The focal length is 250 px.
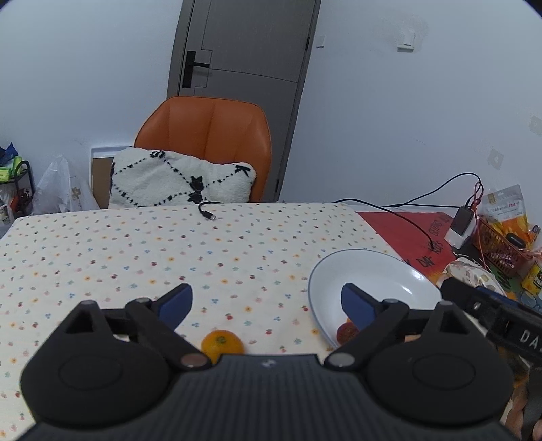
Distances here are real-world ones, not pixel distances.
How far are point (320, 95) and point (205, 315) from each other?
5.003 feet

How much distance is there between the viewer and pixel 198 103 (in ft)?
2.681

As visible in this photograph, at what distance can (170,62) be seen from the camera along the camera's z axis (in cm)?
120.5

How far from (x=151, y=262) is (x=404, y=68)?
46.09 inches

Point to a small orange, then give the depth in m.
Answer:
(222, 344), 0.199 m

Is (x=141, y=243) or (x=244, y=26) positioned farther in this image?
(x=244, y=26)

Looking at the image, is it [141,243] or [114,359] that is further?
[141,243]

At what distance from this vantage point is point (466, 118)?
61.9 cm

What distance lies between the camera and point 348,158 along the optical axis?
1.259 metres

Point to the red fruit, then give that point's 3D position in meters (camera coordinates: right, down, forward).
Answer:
(346, 332), at (0.081, 0.110, 0.236)

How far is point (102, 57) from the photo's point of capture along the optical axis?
100.1cm

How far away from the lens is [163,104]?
0.782 m

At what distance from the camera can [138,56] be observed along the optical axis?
1.100 meters

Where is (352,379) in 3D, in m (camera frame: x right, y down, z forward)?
(0.020, 0.037, 0.050)

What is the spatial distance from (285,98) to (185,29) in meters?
0.839

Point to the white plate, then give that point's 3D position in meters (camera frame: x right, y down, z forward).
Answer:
[372, 271], at (0.152, 0.066, 0.341)

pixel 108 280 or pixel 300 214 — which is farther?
pixel 300 214

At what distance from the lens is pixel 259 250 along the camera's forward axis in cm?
37.6

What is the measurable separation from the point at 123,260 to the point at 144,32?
149.6cm

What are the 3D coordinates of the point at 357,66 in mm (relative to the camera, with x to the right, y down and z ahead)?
(476, -848, 1080)

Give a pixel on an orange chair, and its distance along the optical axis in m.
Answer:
[206, 135], 0.844 m
